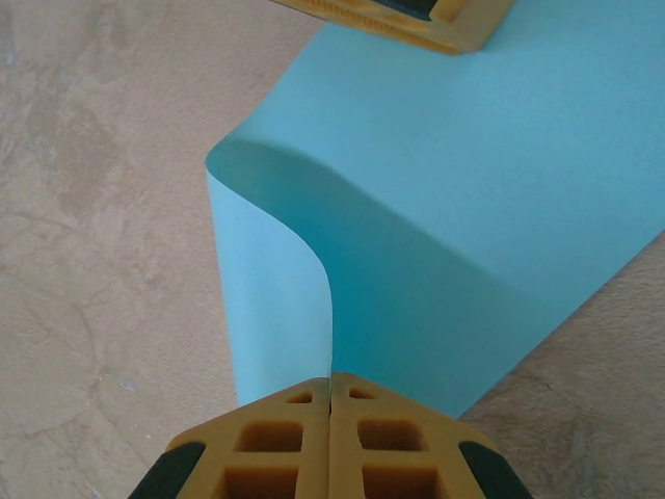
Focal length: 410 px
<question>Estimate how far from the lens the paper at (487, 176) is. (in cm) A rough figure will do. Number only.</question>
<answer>10</answer>
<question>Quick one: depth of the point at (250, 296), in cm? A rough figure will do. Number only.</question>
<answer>13</answer>
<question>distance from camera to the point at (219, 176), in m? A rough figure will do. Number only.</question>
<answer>0.14</answer>
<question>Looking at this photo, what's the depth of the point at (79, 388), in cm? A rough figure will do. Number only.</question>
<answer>17</answer>
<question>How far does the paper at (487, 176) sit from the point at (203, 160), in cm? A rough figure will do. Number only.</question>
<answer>9</answer>
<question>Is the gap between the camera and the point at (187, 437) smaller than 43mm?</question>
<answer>no</answer>
